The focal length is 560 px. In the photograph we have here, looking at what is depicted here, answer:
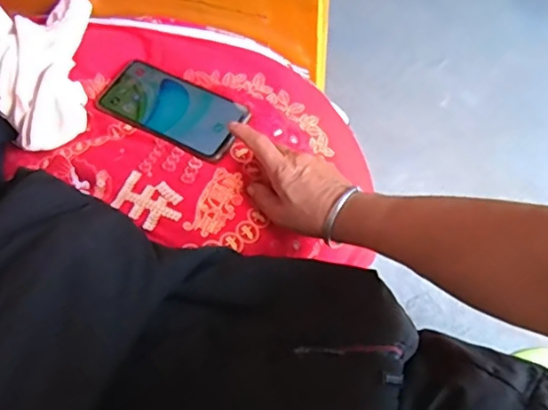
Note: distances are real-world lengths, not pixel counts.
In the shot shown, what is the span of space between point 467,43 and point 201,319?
4.089ft

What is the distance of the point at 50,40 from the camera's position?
2.040ft

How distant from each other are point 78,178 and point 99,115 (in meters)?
0.083

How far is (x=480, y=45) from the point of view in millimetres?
1444

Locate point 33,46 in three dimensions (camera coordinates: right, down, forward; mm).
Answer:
(-261, -172, 603)

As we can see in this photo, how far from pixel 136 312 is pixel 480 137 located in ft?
3.386

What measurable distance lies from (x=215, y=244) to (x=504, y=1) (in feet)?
4.268

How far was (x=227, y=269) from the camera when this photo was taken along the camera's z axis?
47.0 cm

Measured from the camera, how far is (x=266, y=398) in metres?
0.415

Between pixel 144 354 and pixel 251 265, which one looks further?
pixel 251 265

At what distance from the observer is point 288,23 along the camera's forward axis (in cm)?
59.1

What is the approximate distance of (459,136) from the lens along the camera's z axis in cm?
126.4

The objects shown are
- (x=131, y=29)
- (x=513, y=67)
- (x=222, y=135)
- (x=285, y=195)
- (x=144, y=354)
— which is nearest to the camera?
(x=144, y=354)

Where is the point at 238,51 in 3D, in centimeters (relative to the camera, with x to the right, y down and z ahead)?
(-3.9, -16.6, 60.8)

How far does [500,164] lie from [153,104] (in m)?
0.872

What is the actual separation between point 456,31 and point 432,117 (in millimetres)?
310

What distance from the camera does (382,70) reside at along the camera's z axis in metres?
1.376

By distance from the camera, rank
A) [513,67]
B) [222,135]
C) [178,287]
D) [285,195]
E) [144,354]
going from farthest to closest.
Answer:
1. [513,67]
2. [222,135]
3. [285,195]
4. [178,287]
5. [144,354]

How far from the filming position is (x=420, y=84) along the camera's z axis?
1.355m

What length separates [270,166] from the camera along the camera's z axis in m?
0.518

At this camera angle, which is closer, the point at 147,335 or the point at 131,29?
the point at 147,335

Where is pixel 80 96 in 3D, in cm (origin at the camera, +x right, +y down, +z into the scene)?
(-21.0, -11.8, 60.2)

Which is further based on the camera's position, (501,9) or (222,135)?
(501,9)
